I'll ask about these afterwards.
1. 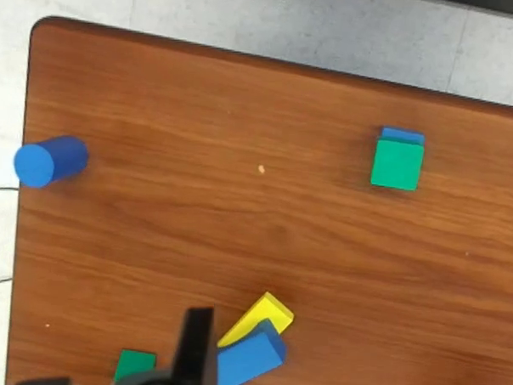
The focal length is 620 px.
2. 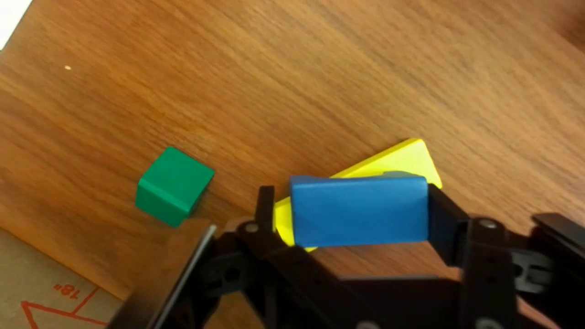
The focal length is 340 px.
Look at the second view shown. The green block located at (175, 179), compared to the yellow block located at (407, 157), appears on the left side in the image.
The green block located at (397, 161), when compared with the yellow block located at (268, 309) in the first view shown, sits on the right.
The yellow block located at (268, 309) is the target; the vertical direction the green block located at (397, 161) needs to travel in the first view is down.
